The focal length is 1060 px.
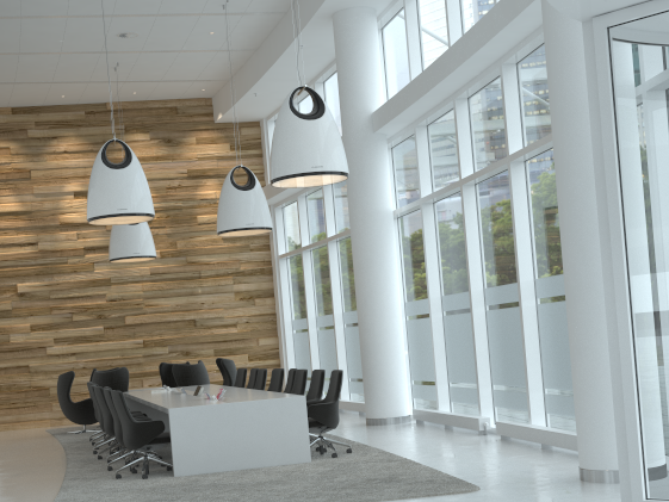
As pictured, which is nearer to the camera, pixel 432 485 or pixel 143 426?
pixel 432 485

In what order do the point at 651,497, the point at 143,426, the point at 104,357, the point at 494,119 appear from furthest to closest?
the point at 104,357 > the point at 494,119 > the point at 143,426 > the point at 651,497

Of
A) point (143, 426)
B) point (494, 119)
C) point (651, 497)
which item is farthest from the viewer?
point (494, 119)

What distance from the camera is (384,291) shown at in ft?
51.4

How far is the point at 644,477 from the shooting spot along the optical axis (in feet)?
21.0

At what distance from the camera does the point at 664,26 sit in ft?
21.1

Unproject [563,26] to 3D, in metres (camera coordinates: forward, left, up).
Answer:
(8.79, -1.81, 1.77)

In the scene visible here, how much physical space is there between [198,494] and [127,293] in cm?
1309

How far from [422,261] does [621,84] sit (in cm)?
926

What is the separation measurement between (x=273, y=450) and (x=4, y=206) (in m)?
12.5

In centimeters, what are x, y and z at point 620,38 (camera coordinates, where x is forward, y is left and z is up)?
(659, -169, 125)

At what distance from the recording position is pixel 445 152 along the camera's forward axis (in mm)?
14647

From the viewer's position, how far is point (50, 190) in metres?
21.9

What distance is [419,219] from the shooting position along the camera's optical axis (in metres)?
15.8

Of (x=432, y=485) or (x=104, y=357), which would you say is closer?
(x=432, y=485)

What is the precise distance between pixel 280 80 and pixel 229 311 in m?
5.36

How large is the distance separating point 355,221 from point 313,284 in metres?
5.52

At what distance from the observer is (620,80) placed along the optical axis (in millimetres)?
6579

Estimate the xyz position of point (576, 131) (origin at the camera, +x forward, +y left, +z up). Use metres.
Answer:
(8.70, -1.91, 0.93)

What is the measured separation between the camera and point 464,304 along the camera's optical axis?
1424 centimetres

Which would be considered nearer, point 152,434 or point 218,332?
point 152,434

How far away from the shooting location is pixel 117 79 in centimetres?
2067

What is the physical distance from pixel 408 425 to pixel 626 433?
29.1 ft
